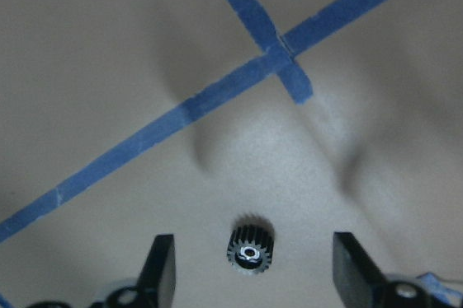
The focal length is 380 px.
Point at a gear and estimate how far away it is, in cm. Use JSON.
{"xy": [249, 251], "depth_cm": 18.5}
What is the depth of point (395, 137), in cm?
15.6
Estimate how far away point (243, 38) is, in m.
0.15
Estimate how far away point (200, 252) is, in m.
0.20
